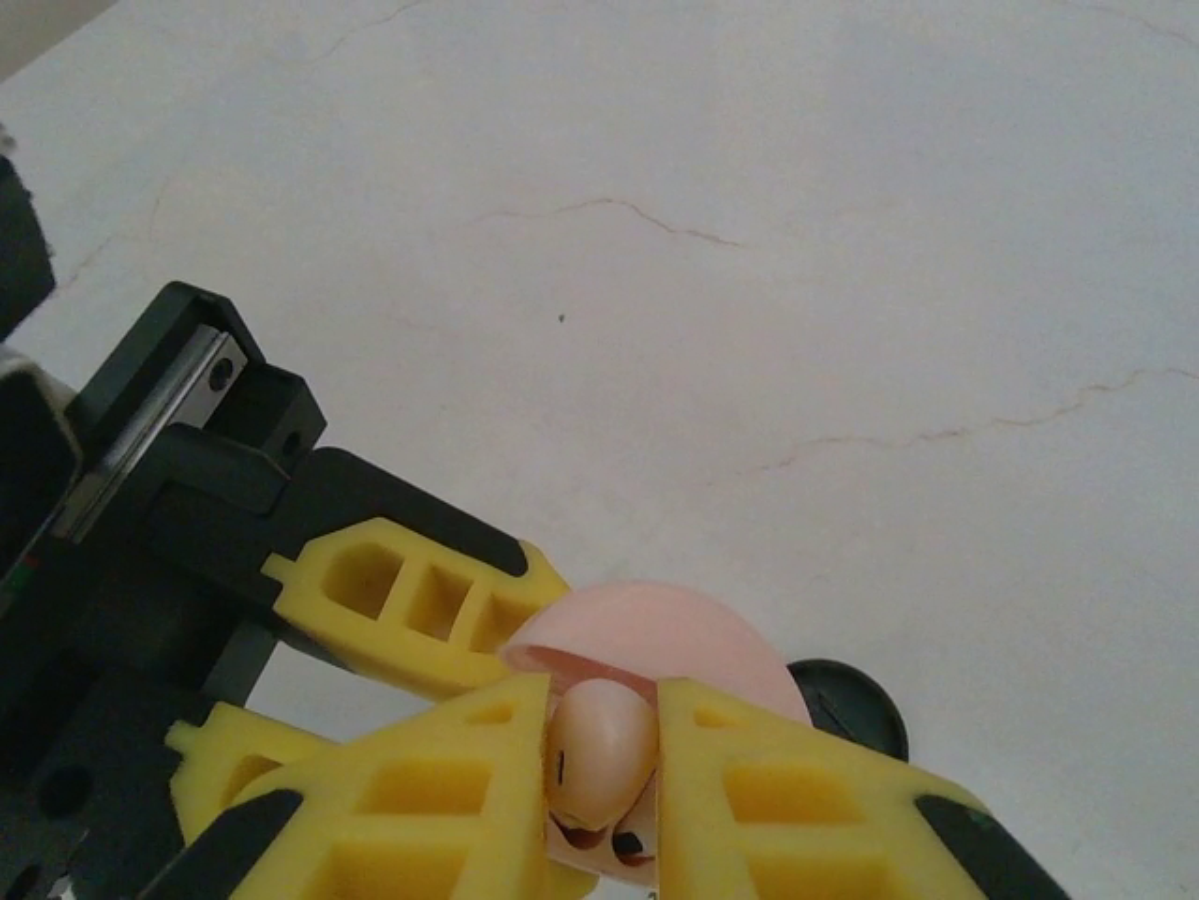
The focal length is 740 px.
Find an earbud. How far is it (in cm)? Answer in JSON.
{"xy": [602, 739], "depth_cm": 8.4}
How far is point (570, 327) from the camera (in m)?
0.324
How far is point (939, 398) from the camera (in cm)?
28.4
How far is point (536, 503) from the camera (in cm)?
29.0
